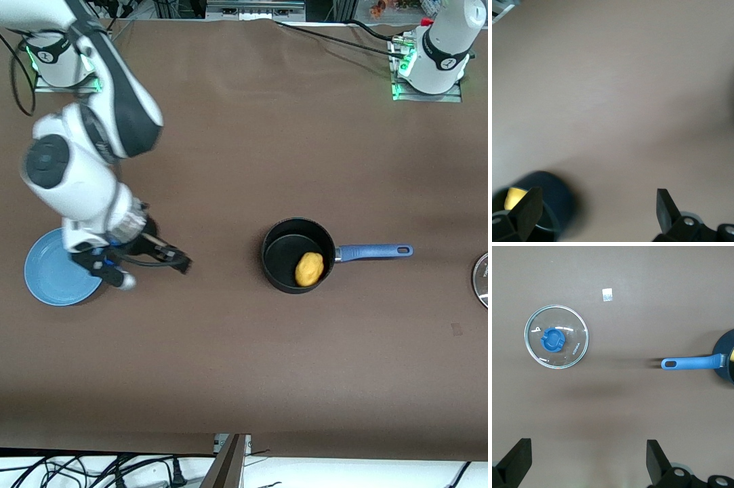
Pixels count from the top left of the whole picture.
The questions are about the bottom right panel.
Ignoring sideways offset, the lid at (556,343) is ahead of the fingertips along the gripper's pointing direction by 33.4 centimetres.
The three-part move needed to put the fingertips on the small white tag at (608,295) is 2.5 centimetres to the right, 22.4 centimetres up and 36.6 centimetres forward.
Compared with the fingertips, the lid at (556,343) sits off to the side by 10.6 centimetres to the left.
